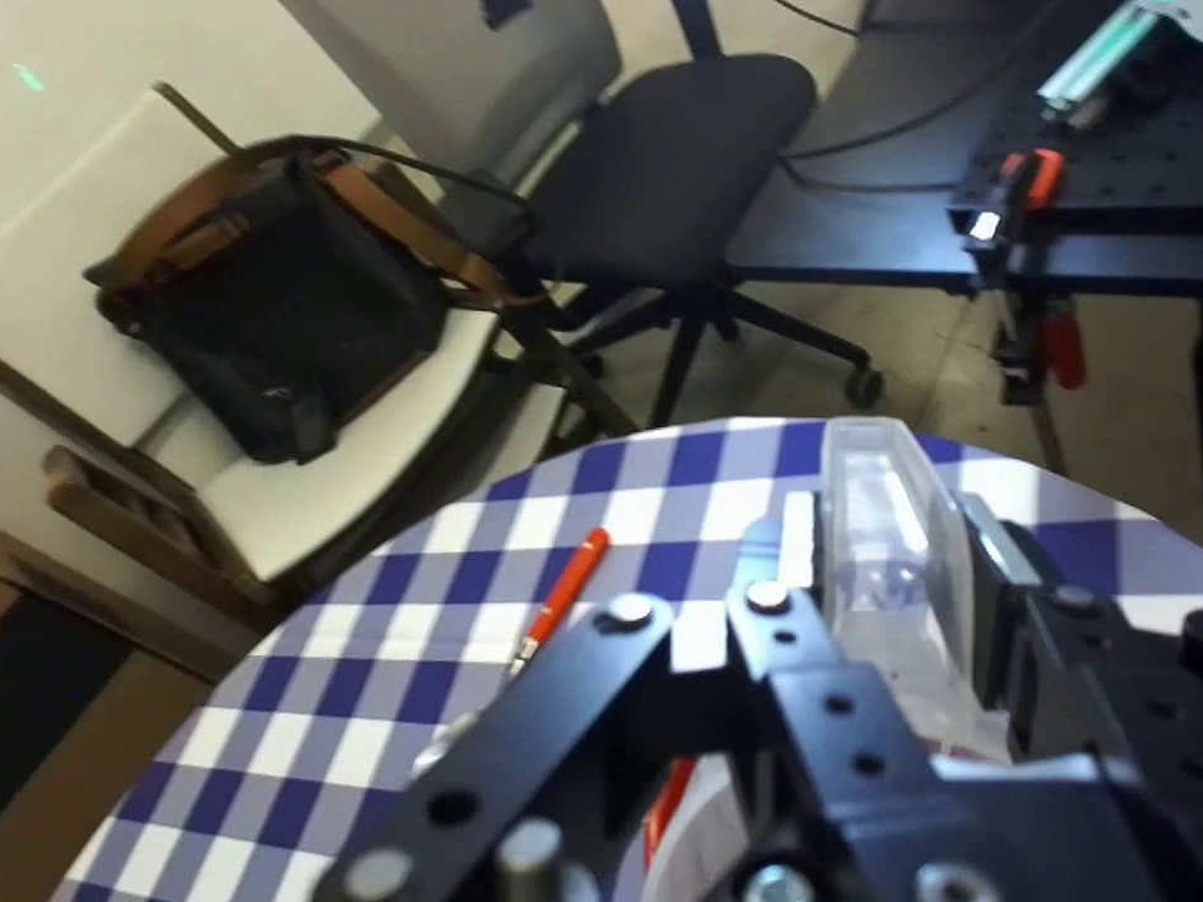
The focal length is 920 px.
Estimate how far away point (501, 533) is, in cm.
72.0
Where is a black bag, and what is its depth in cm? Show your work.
Position in the image: (285, 305)
Edges: (186, 383), (361, 214)
Apparent size = sqrt((361 - 186)^2 + (383 - 214)^2) = 243 px
Physical size ≈ 32.5 cm
Distance from the camera = focal length * physical size / apparent size = 920 * 32.5 / 243 = 123.0 cm
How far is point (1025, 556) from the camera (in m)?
0.142
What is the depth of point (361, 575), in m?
0.773
